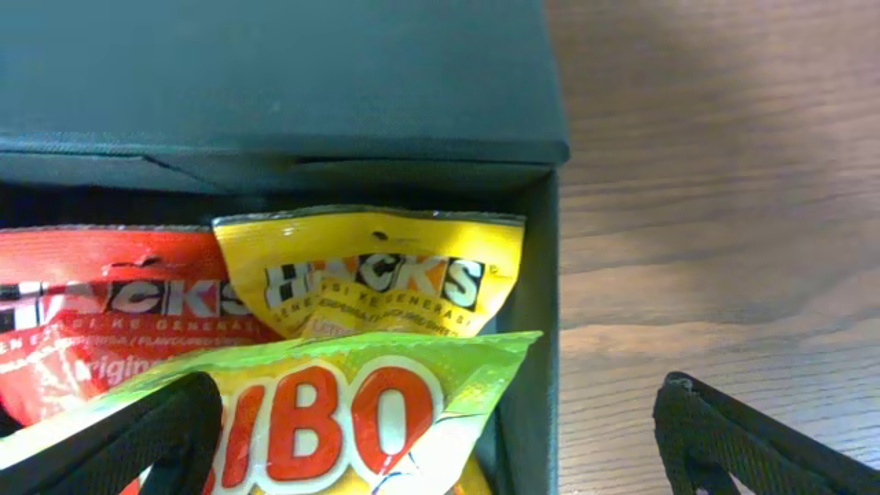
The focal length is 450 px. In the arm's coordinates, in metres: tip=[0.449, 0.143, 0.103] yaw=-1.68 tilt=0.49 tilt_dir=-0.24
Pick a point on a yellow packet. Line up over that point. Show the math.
Yellow packet: pixel (344, 270)
Going straight down, the gripper lands at: (431, 394)
Offset right in the picture: about -0.029 m
Offset up in the picture: about 0.030 m
Picture right, in the arm's axes = (cos(yaw), sin(yaw)) = (cos(-1.68), sin(-1.68)) = (-0.109, -0.994)
Picture up, in the arm's axes = (-sin(yaw), cos(yaw)) = (0.994, -0.109)
Move = offset right * picture right + offset up * picture up = -0.029 * (-0.109, -0.994) + 0.030 * (0.994, -0.109) = (0.033, 0.026) m
Target = tip + move = (0.449, 0.143) + (0.033, 0.026) = (0.482, 0.169) m
Distance to move = sqrt(0.033^2 + 0.026^2) = 0.042 m
Lined up already (within 0.02 m)? 0.042 >= 0.02, so no
